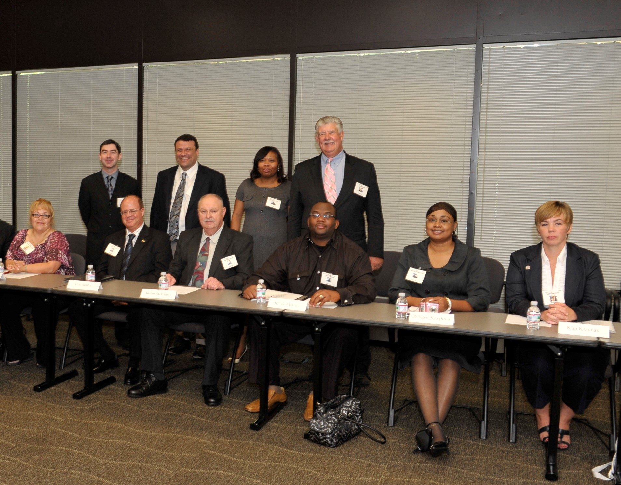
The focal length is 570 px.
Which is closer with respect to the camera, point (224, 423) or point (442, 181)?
point (224, 423)

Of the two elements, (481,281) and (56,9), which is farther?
(56,9)

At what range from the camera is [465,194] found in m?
5.11

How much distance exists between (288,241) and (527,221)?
228cm

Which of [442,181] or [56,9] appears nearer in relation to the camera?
[442,181]

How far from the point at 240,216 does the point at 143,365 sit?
157 cm

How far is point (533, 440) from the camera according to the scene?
3.30 metres

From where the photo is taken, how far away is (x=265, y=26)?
5.52m

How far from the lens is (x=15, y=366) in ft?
14.8

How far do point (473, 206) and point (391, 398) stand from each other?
2.28 metres

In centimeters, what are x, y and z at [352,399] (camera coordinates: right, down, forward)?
(25, 93, 339)

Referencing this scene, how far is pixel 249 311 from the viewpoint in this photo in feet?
10.6

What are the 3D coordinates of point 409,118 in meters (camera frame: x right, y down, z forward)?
(0.90, -1.13, 5.22)

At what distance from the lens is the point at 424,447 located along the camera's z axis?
9.93 ft

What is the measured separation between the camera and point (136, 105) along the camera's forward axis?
6.10m

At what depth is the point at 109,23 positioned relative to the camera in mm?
6039

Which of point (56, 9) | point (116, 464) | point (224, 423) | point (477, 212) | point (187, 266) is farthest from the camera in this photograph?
point (56, 9)

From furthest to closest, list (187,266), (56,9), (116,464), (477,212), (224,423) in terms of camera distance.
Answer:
1. (56,9)
2. (477,212)
3. (187,266)
4. (224,423)
5. (116,464)

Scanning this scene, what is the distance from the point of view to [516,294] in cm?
346

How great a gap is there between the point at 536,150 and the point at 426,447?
2.98 m

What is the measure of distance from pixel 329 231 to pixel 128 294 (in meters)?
1.34

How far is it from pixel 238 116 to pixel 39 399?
321cm

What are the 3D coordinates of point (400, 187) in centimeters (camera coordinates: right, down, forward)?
(84, -51, 532)
